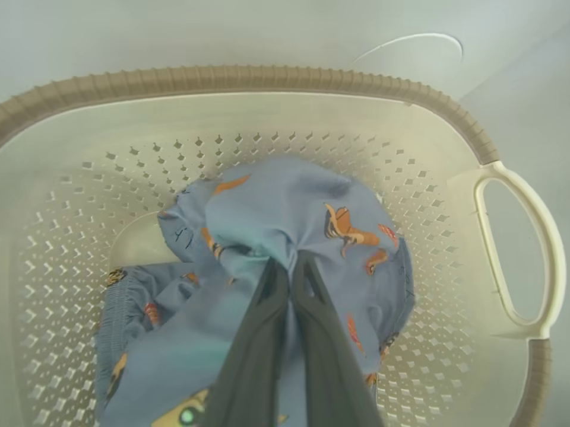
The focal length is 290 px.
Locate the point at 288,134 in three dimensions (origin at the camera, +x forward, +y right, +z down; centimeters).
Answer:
(17.3, 0.2, -4.7)

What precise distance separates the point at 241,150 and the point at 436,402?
20.0cm

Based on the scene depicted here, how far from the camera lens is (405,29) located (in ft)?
0.56

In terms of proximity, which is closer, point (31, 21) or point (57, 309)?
point (31, 21)

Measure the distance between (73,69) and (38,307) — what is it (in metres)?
0.13

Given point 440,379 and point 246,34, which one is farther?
point 440,379

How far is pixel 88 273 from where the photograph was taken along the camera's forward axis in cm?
19.1

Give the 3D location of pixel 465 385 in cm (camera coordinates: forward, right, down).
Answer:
(17.6, 11.1, 10.7)

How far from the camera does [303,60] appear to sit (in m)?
0.18

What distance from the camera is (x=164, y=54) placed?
0.16 m

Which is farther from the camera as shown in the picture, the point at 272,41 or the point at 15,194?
the point at 272,41

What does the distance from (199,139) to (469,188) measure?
16.2cm

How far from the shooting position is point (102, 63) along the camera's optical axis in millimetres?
155

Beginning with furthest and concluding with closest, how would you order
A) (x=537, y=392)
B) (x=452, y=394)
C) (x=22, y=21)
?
(x=452, y=394) → (x=537, y=392) → (x=22, y=21)

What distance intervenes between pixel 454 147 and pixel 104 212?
21.8 centimetres

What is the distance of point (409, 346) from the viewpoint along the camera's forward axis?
8.57 inches

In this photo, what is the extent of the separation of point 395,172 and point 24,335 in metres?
0.23

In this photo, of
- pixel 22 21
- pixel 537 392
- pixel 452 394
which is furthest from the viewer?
pixel 452 394

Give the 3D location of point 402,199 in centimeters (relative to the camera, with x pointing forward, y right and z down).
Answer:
(21.2, 8.6, -1.0)

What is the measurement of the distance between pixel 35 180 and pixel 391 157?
0.651 feet

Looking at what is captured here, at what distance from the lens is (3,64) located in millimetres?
141

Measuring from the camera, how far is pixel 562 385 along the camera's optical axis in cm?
34.6

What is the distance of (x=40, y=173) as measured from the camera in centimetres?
14.0
